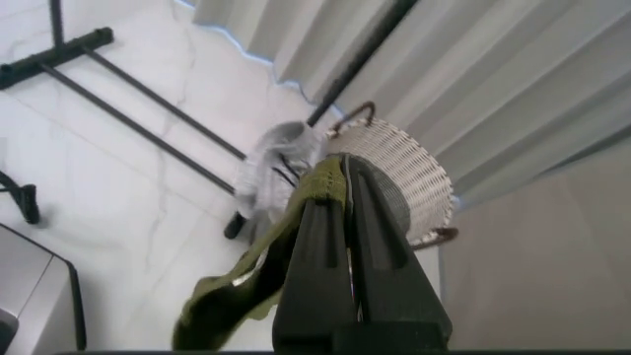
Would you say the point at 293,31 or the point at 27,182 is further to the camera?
the point at 293,31

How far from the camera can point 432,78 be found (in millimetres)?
1283

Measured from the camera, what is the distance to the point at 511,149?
54.29 inches

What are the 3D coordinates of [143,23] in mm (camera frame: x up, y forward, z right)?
(595, 1201, -649)

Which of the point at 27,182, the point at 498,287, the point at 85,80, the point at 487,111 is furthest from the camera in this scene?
the point at 487,111

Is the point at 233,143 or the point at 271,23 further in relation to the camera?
the point at 271,23

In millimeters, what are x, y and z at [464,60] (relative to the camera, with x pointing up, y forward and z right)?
(442, 1181, 565)

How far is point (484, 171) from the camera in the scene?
1.505 meters

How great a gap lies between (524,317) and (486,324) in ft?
0.401

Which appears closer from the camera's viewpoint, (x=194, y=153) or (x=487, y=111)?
(x=194, y=153)

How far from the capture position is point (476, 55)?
45.26 inches

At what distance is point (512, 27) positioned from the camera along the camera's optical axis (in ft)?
3.454

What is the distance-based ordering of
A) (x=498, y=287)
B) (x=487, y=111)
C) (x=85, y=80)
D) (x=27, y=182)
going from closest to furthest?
(x=27, y=182), (x=85, y=80), (x=498, y=287), (x=487, y=111)

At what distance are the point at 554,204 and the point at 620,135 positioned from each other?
1.344 ft

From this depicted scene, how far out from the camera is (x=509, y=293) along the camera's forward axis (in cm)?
106.7

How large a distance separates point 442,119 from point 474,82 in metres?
0.201

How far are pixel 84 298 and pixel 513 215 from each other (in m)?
1.402

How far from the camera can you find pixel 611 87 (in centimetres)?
111.2

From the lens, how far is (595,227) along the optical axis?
0.982m

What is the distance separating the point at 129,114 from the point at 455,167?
137.0 centimetres

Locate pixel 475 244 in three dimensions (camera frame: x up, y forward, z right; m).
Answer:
(-0.265, 1.290, 0.660)

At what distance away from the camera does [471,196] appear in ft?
5.309

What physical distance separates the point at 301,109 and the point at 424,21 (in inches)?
23.45
